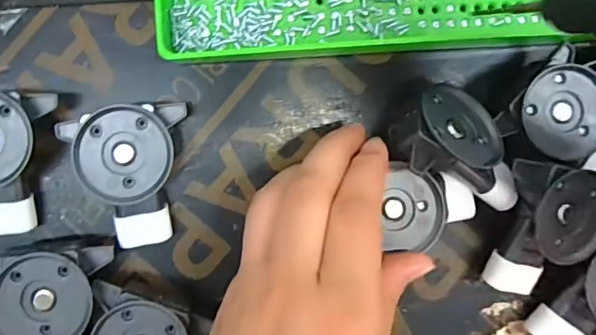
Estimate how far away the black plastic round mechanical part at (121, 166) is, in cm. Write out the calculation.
Edges: (122, 103), (122, 249)
Real size: about 6.7 cm
Size in pixels = 249 - 103 = 146 px
Focal length: about 470 px
Distance from the camera = focal length * real size / size in pixels = 470 * 6.7 / 146 = 21.6 cm
